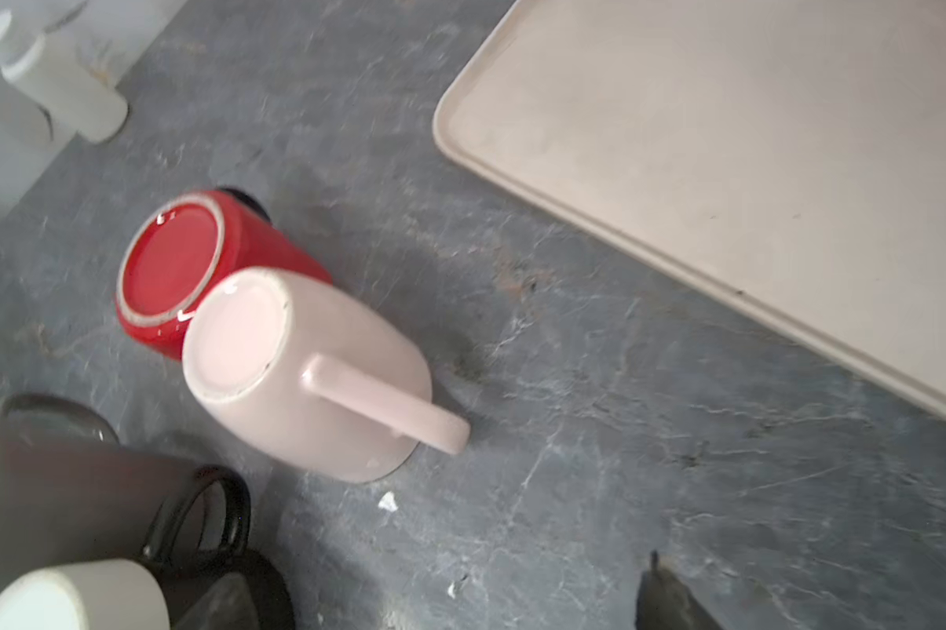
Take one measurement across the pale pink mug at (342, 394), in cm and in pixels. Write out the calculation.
Real span ≈ 11.7 cm
Opposite edges: (197, 312), (444, 451)
Span in pixels = √((444 − 197)² + (451 − 312)²) = 283 px
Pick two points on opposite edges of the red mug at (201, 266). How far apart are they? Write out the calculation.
Real span ≈ 8.7 cm
Opposite edges: (116, 309), (274, 230)
Span in pixels = √((274 − 116)² + (309 − 230)²) = 177 px
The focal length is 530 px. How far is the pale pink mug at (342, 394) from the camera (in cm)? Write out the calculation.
Depth = focal length × real span / span in pixels = 530 × 11.7 / 283 = 21.9 cm
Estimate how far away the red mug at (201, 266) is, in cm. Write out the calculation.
Depth = focal length × real span / span in pixels = 530 × 8.7 / 177 = 26.1 cm
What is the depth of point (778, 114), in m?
0.26
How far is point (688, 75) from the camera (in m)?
0.29
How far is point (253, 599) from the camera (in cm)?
24.9
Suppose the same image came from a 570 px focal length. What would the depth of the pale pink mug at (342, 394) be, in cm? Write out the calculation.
Depth = focal length × real span / span in pixels = 570 × 11.7 / 283 = 23.6 cm
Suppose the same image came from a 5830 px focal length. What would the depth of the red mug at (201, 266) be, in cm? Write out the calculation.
Depth = focal length × real span / span in pixels = 5830 × 8.7 / 177 = 286.6 cm
